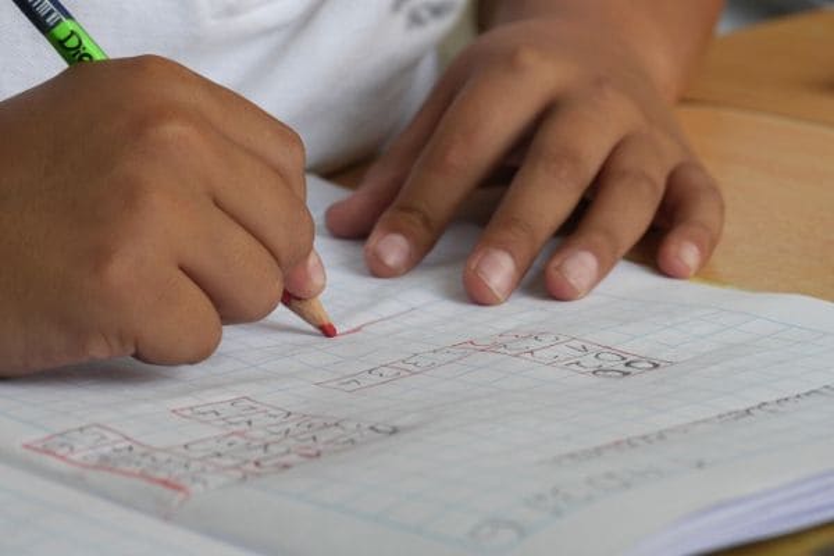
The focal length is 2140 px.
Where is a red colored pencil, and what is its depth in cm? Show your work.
Pixel: (310, 313)
Endpoints: (284, 293), (338, 332)
Size in the image = sqrt((338 - 284)^2 + (332 - 293)^2) = 67 px
Actual size ≈ 1.6 cm
Distance from the camera = focal length * actual size / size in the image = 2140 * 1.6 / 67 = 51.1 cm
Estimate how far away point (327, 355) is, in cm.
49.6
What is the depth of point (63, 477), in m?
0.428
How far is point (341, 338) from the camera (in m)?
0.509
